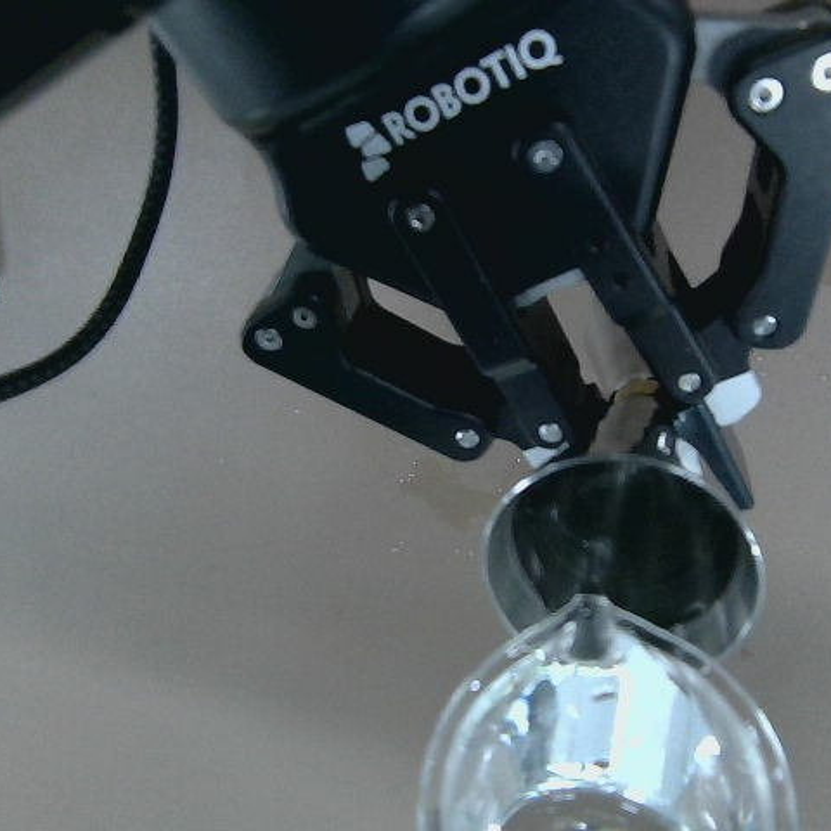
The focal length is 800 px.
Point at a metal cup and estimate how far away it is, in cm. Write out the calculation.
Position in the image: (629, 528)
Edge pixels: (487, 529), (762, 567)
Size in the image = sqrt((762 - 487)^2 + (567 - 529)^2) = 278 px
Physical size: about 5.9 cm
Distance = focal length * physical size / size in the image = 800 * 5.9 / 278 = 17.0 cm
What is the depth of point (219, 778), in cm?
56.7
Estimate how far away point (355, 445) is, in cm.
43.6
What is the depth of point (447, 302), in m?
0.175
